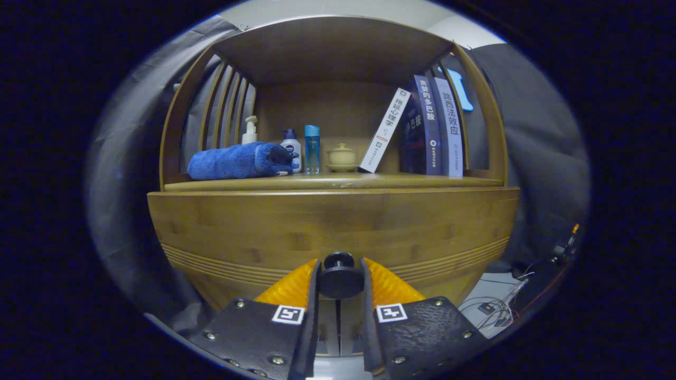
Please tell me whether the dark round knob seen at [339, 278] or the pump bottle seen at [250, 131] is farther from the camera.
I think the pump bottle.
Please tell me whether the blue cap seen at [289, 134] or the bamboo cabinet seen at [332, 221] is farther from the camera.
I think the blue cap.
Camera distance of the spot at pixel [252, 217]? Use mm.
It's roughly 157 mm from the lens.
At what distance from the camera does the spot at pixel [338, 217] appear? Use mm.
163 mm or so.
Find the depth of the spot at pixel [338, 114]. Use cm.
I'd say 49.5 cm.
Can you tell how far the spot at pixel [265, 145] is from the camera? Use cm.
Around 23.7 cm.
